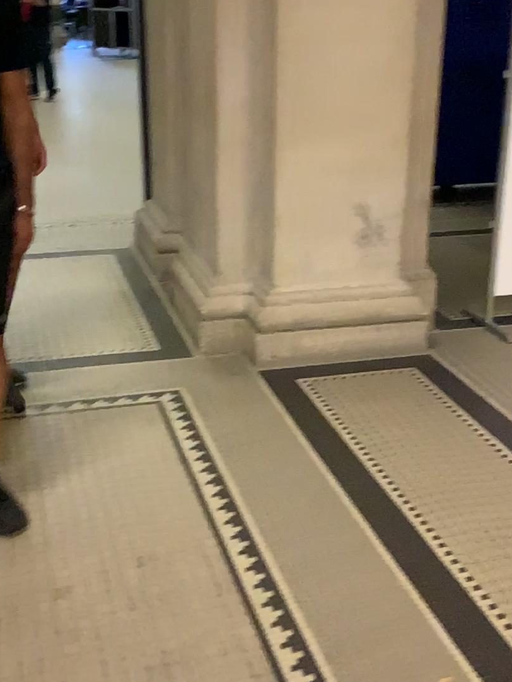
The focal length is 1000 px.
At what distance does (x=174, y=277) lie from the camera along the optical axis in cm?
419

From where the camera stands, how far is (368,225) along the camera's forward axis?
3.96 metres

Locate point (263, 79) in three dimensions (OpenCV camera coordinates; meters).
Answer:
(0.03, -0.98, 3.76)

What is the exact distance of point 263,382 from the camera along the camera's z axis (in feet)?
12.1

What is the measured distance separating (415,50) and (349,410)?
1402mm

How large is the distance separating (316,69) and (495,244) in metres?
1.15

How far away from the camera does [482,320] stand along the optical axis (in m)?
4.35

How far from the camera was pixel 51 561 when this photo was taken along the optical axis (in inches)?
101

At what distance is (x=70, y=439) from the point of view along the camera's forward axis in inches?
128

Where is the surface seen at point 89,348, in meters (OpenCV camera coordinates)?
(-0.66, 0.03, 3.99)

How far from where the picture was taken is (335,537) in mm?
2674

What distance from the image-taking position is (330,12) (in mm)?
3576

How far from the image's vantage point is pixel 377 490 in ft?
9.56

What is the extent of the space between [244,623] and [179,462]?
2.77 ft

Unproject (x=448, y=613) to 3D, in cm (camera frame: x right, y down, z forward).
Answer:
(45, 64, 236)
